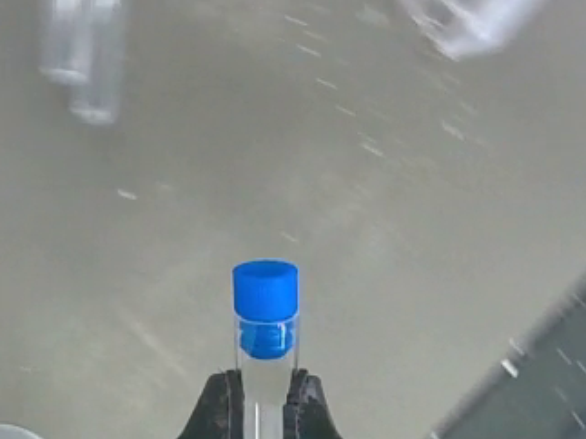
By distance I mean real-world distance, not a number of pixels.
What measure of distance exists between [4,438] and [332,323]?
15.2cm

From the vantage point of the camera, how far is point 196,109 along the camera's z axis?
0.978 ft

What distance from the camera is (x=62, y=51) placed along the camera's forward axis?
27.8 cm

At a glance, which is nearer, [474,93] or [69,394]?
[69,394]

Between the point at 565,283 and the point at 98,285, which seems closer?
the point at 98,285

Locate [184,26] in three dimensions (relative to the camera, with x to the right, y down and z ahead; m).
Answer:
(-0.044, -0.077, 0.294)

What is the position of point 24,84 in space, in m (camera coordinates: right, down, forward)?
(-0.103, -0.051, 0.274)

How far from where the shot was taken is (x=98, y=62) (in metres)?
0.283

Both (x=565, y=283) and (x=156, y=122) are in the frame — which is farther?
(x=565, y=283)

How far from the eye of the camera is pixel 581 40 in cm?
36.3

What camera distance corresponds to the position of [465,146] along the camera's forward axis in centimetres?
34.5

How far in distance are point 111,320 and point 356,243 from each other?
0.116 m

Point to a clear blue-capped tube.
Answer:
(267, 343)

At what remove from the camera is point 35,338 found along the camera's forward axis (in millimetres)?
282

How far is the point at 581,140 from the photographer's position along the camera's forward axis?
0.369 meters

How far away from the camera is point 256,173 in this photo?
0.310 m

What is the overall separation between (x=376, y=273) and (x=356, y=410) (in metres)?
0.068

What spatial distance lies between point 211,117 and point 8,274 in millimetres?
105
